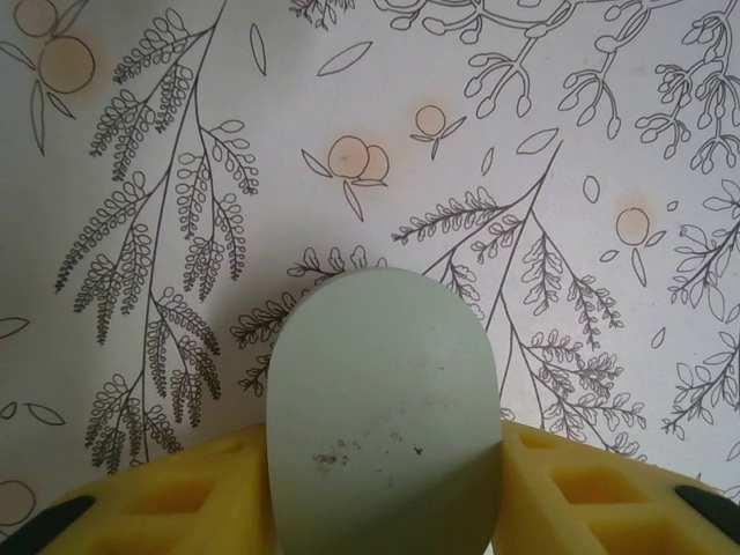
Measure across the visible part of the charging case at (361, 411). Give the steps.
Real size: about 3.9 cm
Opposite edges: (266, 411), (500, 411)
Size in pixels = 500 - 266 = 234 px
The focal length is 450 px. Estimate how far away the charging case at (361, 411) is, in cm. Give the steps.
Distance from the camera = focal length * real size / size in pixels = 450 * 3.9 / 234 = 7.5 cm
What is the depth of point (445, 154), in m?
0.101
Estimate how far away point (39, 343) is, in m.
0.091
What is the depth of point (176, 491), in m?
0.069
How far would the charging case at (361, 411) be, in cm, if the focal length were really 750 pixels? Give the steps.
Distance from the camera = focal length * real size / size in pixels = 750 * 3.9 / 234 = 12.5 cm
